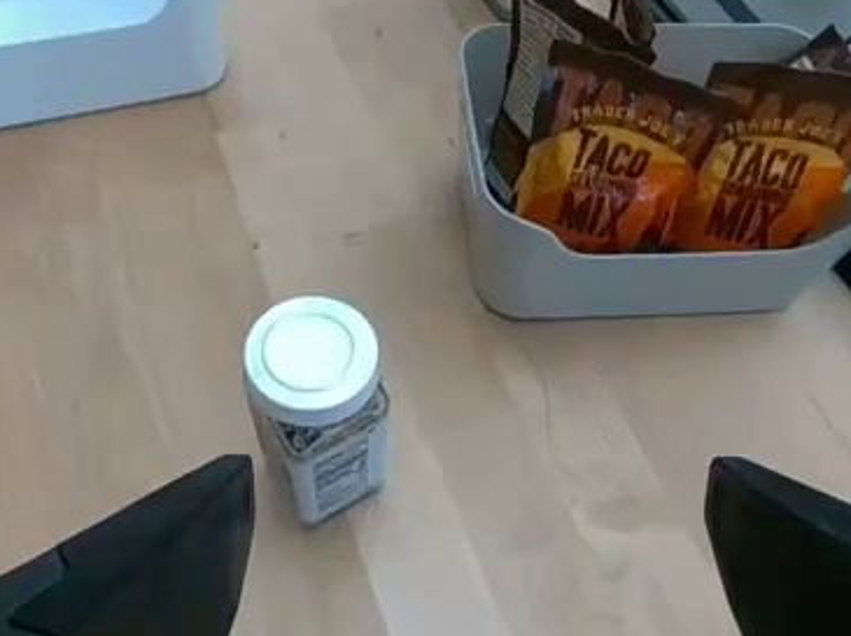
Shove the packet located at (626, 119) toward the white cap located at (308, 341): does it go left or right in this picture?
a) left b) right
a
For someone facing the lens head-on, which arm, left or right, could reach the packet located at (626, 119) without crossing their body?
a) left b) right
a
